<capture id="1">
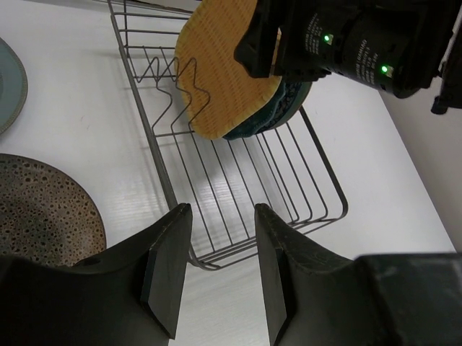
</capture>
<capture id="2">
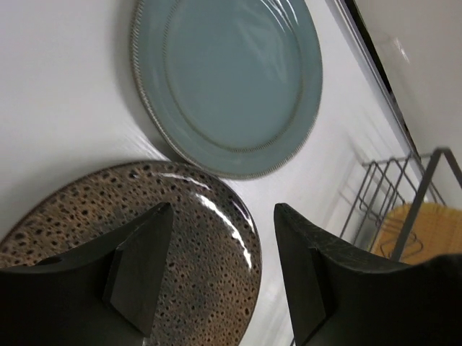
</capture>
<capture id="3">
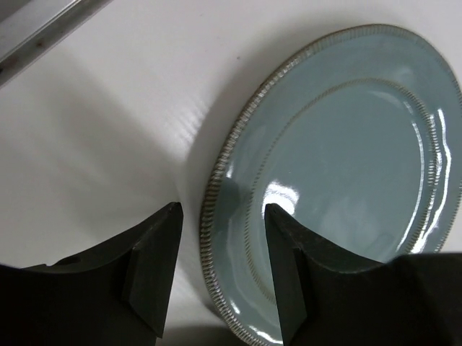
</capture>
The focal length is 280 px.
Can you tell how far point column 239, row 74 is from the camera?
14.9 cm

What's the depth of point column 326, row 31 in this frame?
16.5 cm

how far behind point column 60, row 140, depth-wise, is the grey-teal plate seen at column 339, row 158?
6.4 cm

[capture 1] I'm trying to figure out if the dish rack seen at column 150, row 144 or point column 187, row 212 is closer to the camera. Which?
point column 187, row 212

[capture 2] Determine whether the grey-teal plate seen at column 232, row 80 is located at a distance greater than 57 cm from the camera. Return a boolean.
false

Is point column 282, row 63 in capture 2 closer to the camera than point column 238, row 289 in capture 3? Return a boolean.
false

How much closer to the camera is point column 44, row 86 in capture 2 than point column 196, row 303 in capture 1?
18.1 cm

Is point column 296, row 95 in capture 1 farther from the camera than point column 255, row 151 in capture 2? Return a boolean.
true

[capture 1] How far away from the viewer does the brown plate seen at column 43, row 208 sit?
34.1 cm

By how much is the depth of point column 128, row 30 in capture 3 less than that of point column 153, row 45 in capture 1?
39.0 cm

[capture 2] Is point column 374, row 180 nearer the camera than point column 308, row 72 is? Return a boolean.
false

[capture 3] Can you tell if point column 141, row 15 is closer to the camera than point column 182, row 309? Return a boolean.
true

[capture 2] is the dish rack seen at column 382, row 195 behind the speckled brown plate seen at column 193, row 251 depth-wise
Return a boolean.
true

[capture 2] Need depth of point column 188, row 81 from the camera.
26.2 cm

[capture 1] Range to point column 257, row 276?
43.3 cm

